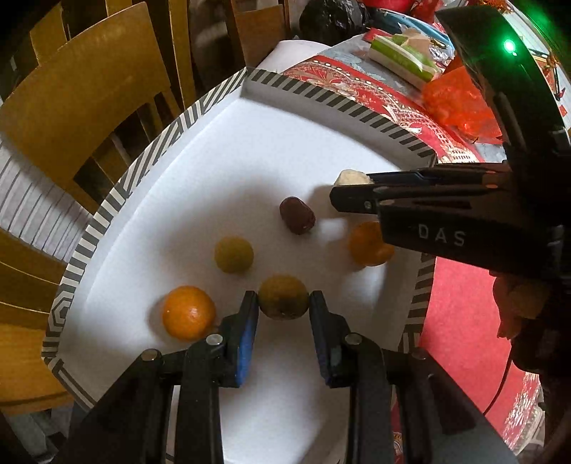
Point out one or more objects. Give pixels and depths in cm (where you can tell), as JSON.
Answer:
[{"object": "green-white box", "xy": [403, 59]}, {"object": "orange fruit", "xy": [188, 312], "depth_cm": 10.3}, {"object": "brownish-green round fruit", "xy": [284, 302], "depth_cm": 10.9}, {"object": "yellow-green fruit", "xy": [234, 254], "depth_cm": 12.8}, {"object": "orange plastic bag", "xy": [460, 102]}, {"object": "dark red date", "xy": [297, 215], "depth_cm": 14.7}]

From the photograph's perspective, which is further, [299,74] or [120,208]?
[299,74]

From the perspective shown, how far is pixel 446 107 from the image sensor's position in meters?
0.253

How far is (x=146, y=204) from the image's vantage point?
14.9 centimetres

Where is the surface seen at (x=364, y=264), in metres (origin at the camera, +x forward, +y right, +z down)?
(0.144, 0.056, 0.017)

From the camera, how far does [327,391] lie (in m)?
0.122

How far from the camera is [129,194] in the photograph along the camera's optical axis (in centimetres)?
13.0

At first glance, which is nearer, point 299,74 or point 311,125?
point 311,125

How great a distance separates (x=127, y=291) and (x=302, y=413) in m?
0.149

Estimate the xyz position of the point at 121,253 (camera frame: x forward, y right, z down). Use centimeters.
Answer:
(13.3, -12.4, 1.0)

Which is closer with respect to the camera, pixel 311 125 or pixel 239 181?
pixel 239 181

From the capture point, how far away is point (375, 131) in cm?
19.2

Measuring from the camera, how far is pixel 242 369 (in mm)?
70

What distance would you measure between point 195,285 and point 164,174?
0.323 ft

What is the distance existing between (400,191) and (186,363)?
115 mm

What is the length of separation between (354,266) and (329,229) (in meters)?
0.033

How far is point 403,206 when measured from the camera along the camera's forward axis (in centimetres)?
7.2

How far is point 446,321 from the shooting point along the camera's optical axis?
0.153m
